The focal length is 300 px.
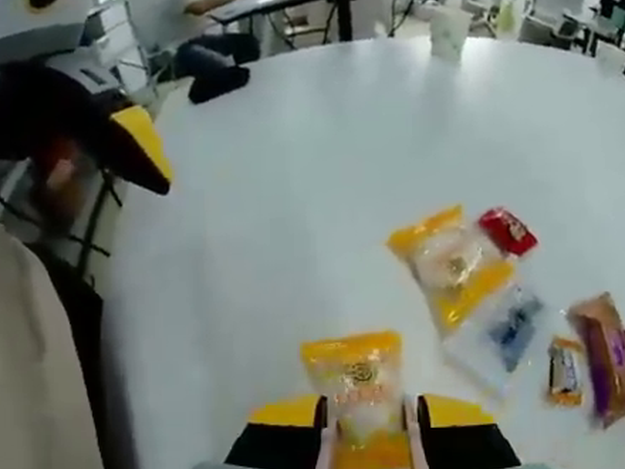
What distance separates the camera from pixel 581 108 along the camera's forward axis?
28.3 cm

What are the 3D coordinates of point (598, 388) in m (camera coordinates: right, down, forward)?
(0.163, 0.091, 0.098)

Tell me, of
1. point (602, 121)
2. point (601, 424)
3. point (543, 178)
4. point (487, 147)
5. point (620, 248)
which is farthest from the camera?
point (602, 121)

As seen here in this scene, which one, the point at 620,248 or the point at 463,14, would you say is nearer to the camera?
the point at 620,248

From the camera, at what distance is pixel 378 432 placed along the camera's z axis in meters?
0.107

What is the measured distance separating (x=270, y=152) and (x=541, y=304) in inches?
10.03

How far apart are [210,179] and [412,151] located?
0.185 metres

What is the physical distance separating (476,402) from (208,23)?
2107 millimetres

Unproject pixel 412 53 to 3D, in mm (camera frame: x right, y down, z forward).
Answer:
(148, -304, 413)

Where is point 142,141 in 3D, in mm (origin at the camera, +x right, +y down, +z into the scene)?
(-76, -41, 112)

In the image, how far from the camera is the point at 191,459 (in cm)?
12.8

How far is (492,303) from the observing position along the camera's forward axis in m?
0.139

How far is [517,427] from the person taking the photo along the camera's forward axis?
106 millimetres

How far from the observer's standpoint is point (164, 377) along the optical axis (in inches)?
6.40

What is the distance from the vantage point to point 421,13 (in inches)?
129.27

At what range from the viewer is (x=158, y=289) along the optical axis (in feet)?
0.672

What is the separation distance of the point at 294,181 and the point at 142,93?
348.0cm

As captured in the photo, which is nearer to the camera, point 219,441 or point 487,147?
point 219,441

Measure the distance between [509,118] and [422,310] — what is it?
26.0 cm

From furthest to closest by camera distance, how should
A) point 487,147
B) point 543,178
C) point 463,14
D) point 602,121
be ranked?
1. point 463,14
2. point 602,121
3. point 487,147
4. point 543,178

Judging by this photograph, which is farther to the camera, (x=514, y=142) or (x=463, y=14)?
(x=463, y=14)

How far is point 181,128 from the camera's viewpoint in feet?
1.177

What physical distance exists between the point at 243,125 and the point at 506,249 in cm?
29.0
